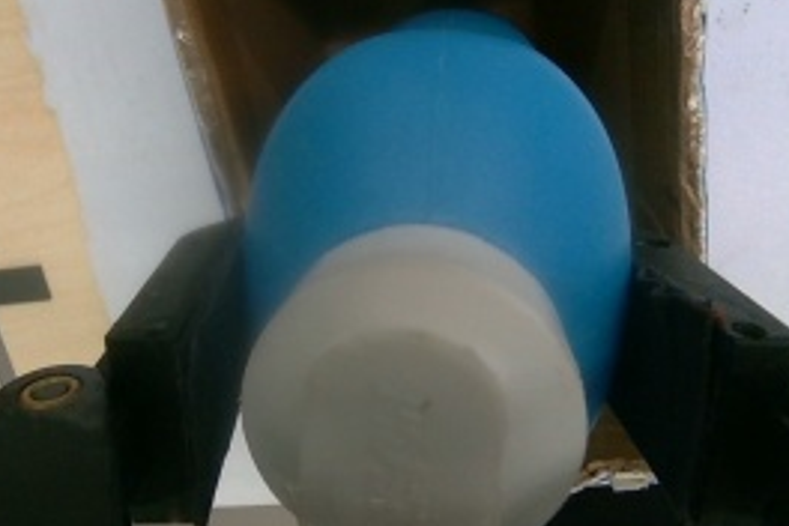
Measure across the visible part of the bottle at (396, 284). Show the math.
Physical span: about 4.9 cm
Edges: (248, 282), (624, 289)
Span in pixels = sqrt((624 - 248)^2 + (289 - 282)^2) = 376 px
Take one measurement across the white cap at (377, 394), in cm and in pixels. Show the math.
Physical span: about 3.4 cm
Edges: (243, 394), (581, 394)
Span in pixels = 581 - 243 = 338 px
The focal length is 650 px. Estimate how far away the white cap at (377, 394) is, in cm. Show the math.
Distance from the camera = focal length * physical span / span in pixels = 650 * 3.4 / 338 = 6.5 cm
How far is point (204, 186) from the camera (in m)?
0.320
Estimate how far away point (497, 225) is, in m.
0.073
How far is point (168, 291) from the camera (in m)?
0.079
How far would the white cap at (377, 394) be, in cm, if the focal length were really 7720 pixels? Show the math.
Distance from the camera = focal length * physical span / span in pixels = 7720 * 3.4 / 338 = 77.7 cm
